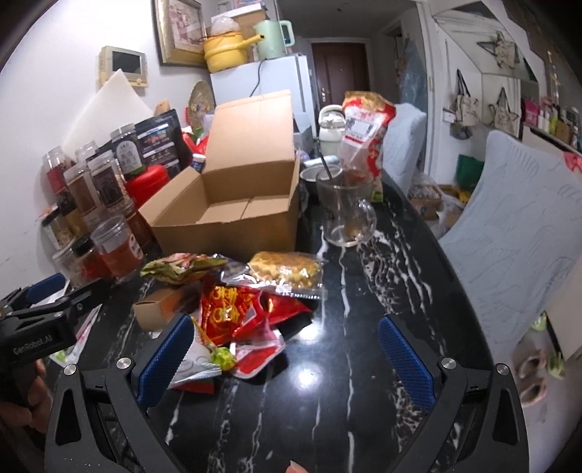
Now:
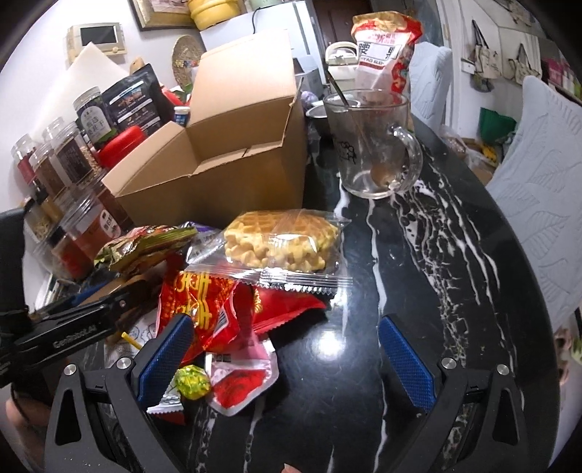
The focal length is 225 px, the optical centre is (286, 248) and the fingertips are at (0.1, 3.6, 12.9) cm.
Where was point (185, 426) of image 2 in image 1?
[213, 394]
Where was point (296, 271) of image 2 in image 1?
[295, 287]
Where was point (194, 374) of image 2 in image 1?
[226, 352]
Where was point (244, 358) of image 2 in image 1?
[262, 341]
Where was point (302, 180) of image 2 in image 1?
[295, 230]
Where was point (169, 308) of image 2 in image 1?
[206, 310]
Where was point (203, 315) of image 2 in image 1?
[234, 314]
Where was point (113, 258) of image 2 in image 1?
[174, 271]
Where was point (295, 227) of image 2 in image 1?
[294, 263]
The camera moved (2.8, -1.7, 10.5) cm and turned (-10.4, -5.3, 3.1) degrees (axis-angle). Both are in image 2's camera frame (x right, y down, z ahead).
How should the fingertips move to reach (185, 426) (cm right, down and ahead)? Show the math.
Same point in image 1: (213, 394)
Lens distortion: too large to triangulate
Depth: about 12.1 cm
Right of the camera: about -8.0 cm
Down from the camera: about 14.0 cm
From the fingertips = (right, down, depth) - fingertips = (-8.0, 14.0, 12.1) - (0.1, 3.6, 12.9) = (-8.1, 10.4, -0.8) cm
Is that point where the fingertips would close? no
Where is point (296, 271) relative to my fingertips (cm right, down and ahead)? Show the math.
Same point in image 1: (295, 287)
Lens distortion: small
Without the rotation = (295, 287) rotated by (10.4, 5.3, -3.1) degrees = (317, 245)
Disparity in y = 245 - 271 = -26 px
Pixels from centre = 245 - 248 = -3 px
Depth = (focal length * move down - pixels from centre * move ahead) / disparity = (225 * (-1.7) - (-3) * 10.5) / (-26) = (-382.5 - (-31.5)) / (-26) = -351 / (-26) = 13.5 cm
Right of the camera = (x - centre x) * depth / focal length = (296 - 286) * 13.5 / 225 = 0.6 cm
Down from the camera = (y - centre y) * depth / focal length = (271 - 248) * 13.5 / 225 = 1.4 cm
From the fingertips = (right, down, depth) - fingertips = (0.6, 1.4, 13.5) - (0.1, 3.6, 12.9) = (0.5, -2.2, 0.6) cm
Is that point where the fingertips would close? no
